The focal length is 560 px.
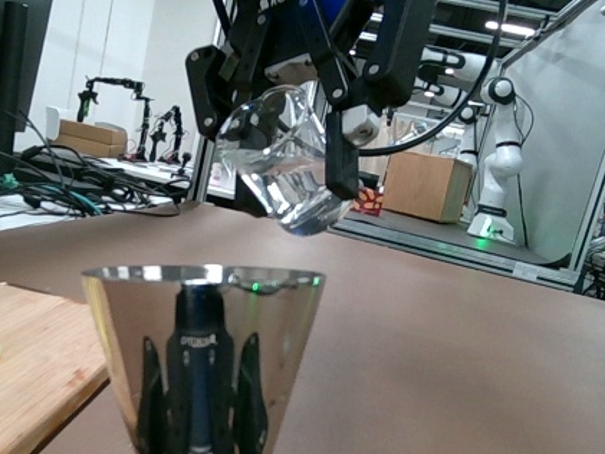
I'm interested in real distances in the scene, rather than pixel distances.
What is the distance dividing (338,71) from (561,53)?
112.29 inches

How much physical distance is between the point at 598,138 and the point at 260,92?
81.89 inches

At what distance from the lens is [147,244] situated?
0.807 meters

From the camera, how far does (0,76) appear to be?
959 millimetres

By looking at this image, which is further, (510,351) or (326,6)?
(510,351)

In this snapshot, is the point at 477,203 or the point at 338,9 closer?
the point at 338,9

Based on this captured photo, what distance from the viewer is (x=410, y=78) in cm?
30.7

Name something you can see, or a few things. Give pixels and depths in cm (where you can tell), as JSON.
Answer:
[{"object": "shiny conical metal cup", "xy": [203, 341], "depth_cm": 10.5}, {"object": "clear glass", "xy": [285, 175]}]

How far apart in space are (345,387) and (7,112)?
850 millimetres

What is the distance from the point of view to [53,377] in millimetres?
307

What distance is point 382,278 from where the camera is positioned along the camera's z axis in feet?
3.260

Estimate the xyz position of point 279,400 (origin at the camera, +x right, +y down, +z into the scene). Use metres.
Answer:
(-0.005, 0.036, 0.115)

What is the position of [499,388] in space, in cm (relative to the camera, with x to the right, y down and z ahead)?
(18.6, 15.4, 53.9)

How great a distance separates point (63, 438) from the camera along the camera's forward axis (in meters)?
0.277

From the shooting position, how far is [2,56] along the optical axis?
95.4 cm

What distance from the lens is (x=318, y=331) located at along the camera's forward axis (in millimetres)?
583

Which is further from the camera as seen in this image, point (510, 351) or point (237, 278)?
point (510, 351)

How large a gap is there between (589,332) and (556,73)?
215.5cm
